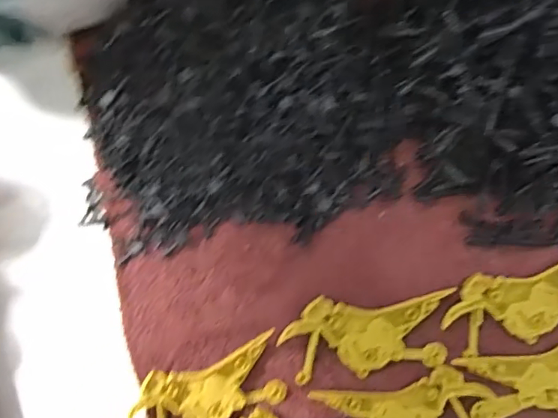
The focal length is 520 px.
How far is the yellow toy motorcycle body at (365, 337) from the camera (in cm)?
32.3
